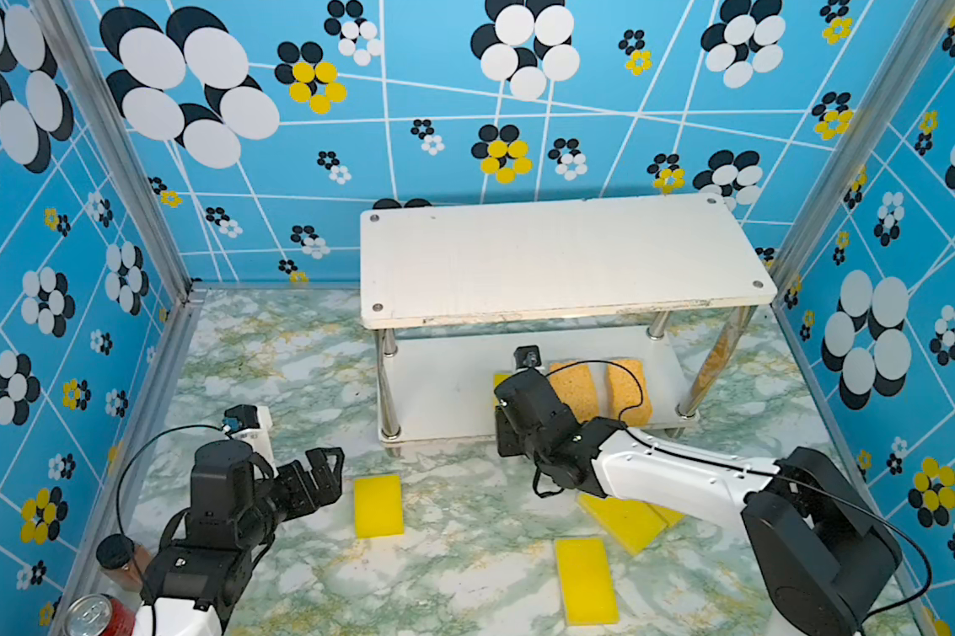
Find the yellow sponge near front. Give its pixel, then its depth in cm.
(584, 565), 89.5 cm
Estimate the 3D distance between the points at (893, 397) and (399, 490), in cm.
77.1
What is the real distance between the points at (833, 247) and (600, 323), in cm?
41.7
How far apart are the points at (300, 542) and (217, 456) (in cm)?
33.7
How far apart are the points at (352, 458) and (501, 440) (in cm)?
27.1
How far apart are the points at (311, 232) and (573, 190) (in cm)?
49.3
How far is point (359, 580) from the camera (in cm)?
87.3
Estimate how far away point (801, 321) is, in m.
1.185
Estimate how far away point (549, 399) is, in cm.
72.1
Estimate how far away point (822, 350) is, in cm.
112.3
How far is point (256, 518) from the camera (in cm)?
66.4
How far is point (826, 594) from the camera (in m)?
0.461
